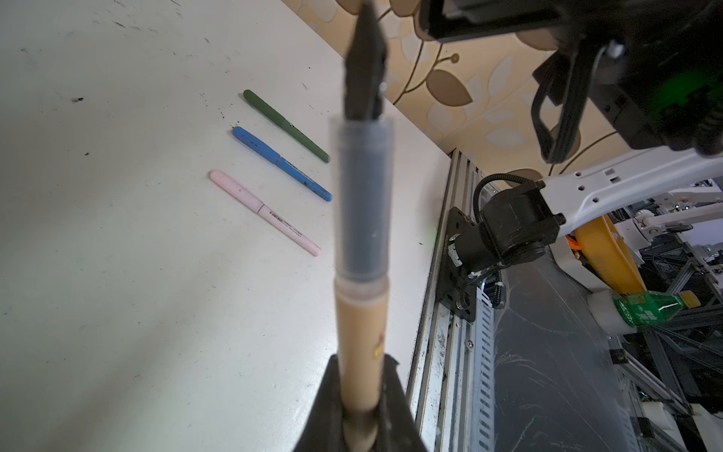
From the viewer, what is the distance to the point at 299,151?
1.149 feet

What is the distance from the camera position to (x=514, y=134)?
57.6 cm

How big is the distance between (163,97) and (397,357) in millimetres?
378

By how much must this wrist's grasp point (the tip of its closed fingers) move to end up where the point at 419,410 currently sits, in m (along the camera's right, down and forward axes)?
(0.064, 0.137, 0.180)

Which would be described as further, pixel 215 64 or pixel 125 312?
pixel 215 64

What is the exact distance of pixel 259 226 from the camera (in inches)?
10.67

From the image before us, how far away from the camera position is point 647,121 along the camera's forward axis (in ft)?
0.47

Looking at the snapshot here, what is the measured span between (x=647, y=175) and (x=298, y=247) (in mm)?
385

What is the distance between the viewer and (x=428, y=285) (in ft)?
1.22

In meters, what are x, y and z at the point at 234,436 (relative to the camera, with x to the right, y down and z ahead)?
(-0.095, 0.147, 0.188)

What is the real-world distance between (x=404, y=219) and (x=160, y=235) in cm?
30.7

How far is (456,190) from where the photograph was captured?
535 millimetres

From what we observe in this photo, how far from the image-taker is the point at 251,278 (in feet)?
0.80

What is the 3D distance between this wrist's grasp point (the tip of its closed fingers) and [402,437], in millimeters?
36

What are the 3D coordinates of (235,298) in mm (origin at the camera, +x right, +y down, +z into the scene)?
(-114, 62, 229)

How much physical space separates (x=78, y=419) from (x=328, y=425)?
201 millimetres

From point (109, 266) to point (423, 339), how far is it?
31.5 cm

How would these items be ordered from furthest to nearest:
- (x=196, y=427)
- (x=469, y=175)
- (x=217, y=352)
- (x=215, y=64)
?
(x=469, y=175) → (x=215, y=64) → (x=217, y=352) → (x=196, y=427)

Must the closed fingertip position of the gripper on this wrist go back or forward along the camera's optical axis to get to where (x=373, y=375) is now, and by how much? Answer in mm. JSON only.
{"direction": "back", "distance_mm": 31}

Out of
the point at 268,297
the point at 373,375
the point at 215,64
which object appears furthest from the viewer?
the point at 215,64

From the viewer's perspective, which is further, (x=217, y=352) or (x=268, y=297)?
(x=268, y=297)

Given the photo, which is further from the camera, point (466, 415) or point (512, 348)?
point (512, 348)

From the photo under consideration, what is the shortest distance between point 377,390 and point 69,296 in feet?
0.77

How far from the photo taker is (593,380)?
0.48 meters

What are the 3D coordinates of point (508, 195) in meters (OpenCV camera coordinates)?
(0.194, -0.037, 0.332)

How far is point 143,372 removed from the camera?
17.8cm

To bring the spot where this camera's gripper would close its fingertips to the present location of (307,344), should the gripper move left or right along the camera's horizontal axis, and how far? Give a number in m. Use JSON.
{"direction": "left", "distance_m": 0.051}
